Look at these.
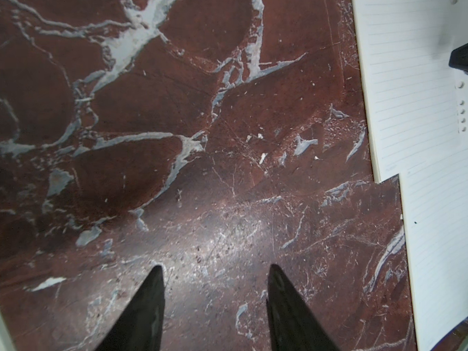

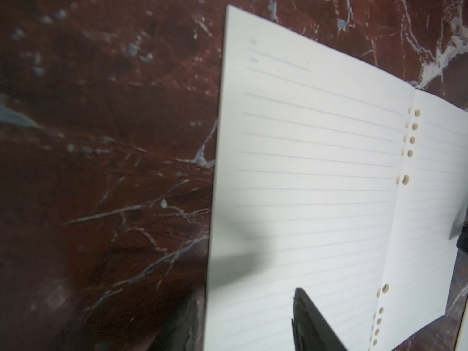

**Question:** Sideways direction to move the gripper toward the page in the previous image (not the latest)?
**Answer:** right

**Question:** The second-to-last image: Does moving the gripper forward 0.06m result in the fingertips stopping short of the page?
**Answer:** yes

